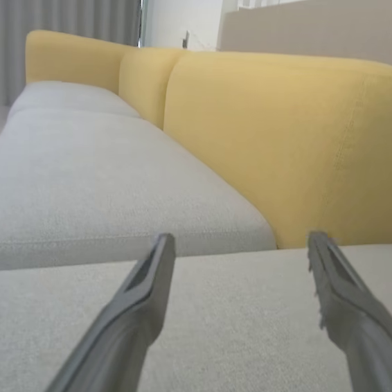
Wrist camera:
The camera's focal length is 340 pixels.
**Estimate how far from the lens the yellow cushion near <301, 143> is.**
Around 672 millimeters.

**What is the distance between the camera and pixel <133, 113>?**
Around 1783 millimeters.

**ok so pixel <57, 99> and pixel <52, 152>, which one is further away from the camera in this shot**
Pixel <57, 99>.

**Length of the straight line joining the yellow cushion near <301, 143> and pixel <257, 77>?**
Around 274 millimeters.

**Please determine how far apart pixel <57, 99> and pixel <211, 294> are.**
Around 1595 millimeters.

